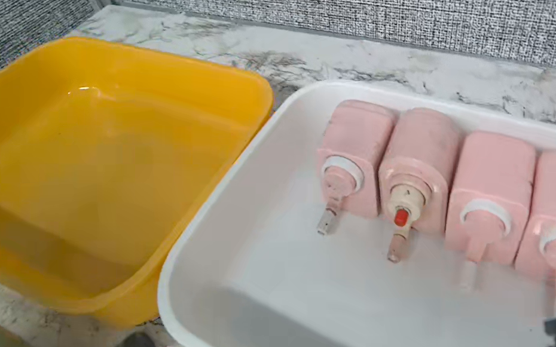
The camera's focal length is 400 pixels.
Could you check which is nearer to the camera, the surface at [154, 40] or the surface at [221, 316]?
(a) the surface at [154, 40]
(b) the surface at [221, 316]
(b) the surface at [221, 316]

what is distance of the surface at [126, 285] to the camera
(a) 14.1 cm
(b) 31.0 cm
(b) 31.0 cm

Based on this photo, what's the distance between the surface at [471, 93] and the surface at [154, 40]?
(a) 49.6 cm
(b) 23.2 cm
(a) 49.6 cm

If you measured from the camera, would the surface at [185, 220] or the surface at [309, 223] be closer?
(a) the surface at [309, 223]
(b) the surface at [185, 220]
(b) the surface at [185, 220]

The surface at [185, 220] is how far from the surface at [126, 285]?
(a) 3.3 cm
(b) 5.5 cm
(b) 5.5 cm

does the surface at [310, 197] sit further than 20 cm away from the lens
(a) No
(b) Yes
(b) Yes

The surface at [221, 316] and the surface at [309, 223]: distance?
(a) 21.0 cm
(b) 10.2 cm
(b) 10.2 cm

